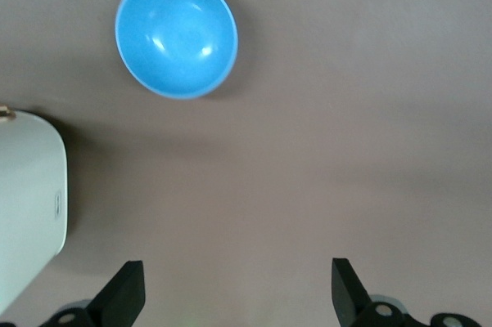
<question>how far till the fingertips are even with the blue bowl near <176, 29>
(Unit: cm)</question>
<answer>About 25.1 cm.</answer>
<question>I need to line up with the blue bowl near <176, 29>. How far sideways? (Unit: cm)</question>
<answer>Left 9.5 cm.</answer>
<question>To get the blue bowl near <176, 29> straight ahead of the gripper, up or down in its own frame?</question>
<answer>Up.</answer>
